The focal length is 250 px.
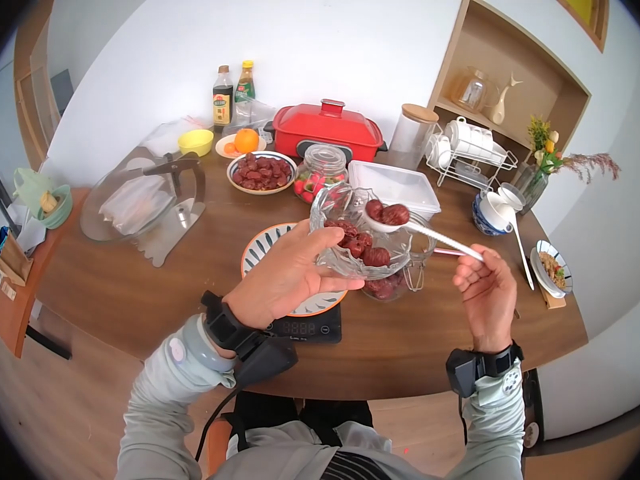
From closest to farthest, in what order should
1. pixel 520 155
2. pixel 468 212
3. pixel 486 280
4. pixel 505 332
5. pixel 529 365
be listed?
pixel 505 332
pixel 486 280
pixel 529 365
pixel 468 212
pixel 520 155

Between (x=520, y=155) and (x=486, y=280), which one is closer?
(x=486, y=280)

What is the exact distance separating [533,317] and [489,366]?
453 mm

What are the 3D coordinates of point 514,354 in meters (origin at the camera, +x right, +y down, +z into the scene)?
(0.233, 0.139, 0.202)

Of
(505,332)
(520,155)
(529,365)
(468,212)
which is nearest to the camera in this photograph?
(505,332)

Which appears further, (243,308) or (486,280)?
(486,280)

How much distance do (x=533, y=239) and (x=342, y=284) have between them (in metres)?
0.903

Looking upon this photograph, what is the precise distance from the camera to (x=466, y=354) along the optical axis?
22.5 cm

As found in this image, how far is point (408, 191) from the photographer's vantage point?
65.0 cm

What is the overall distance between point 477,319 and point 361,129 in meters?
0.573

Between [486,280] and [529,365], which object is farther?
[529,365]

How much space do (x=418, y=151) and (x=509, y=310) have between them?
516 mm

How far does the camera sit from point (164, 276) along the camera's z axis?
0.390 m

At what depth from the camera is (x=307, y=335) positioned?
0.369m

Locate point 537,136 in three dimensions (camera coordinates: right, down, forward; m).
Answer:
(0.770, -0.372, 0.559)

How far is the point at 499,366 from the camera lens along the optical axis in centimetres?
20.2

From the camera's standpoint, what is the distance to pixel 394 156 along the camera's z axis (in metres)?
0.631

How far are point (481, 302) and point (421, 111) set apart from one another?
1.582 feet

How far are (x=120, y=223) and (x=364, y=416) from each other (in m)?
0.688

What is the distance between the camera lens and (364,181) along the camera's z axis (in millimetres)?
564

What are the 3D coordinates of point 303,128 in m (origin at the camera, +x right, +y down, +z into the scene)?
(-0.046, -0.300, 0.615)

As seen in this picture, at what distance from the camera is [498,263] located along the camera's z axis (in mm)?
227

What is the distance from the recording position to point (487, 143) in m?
0.589
